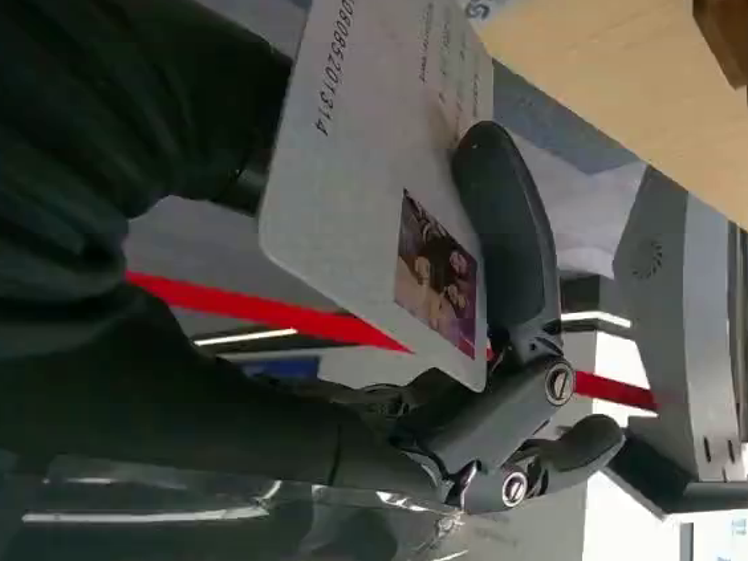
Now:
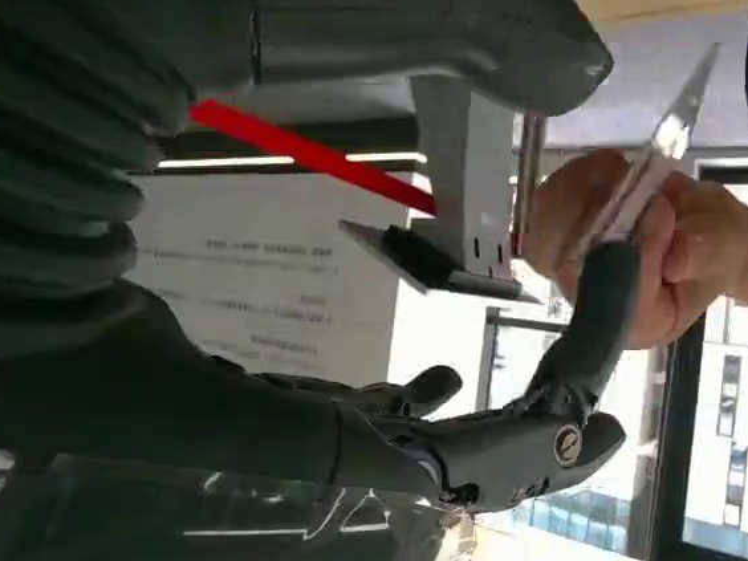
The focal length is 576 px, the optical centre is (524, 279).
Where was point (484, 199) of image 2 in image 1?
[708, 392]
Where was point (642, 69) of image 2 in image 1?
out of view
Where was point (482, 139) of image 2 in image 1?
[699, 325]
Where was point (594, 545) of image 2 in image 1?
out of view
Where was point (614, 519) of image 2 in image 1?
out of view
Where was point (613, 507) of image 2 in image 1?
out of view
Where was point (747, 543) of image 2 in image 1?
out of view
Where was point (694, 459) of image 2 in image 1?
out of view
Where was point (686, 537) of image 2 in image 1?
out of view
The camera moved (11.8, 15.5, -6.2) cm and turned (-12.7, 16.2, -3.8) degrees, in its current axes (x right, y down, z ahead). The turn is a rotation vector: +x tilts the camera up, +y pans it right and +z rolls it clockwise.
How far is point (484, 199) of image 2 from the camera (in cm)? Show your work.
Match in image 1: (708, 392)
Lens distortion: small
Without the rotation = (708, 392) rotated by (12.7, -16.2, 3.8) degrees = (534, 266)
Disparity in y = 266 − 199 = 67 px
Pixels from centre = 266 − 279 = -13 px
Depth = (focal length × move down − pixels from centre × move ahead) ÷ disparity = (576 × 15.5 − (-13) × (-6.2)) ÷ 67 = (8928 − 80.6) ÷ 67 = 8847.4 ÷ 67 = 132.1 cm
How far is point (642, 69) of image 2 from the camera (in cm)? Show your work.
Match in image 1: out of view, so can't triangulate
Estimated depth ≈ 228.0 cm
